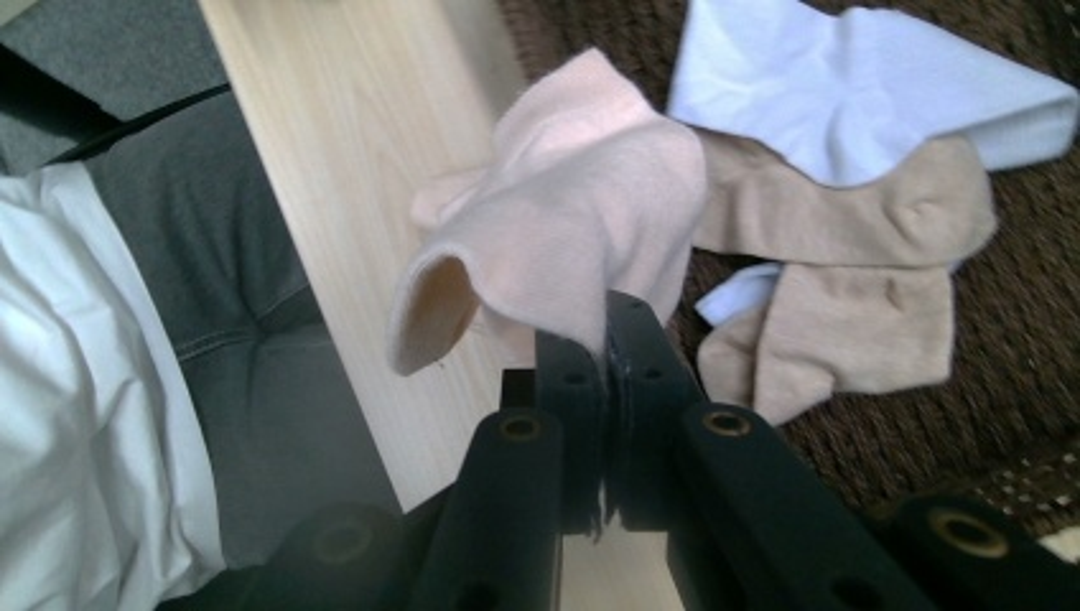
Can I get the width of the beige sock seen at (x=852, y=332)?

6.3cm

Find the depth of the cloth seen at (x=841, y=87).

27.0cm

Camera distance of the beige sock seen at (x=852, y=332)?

26.1cm

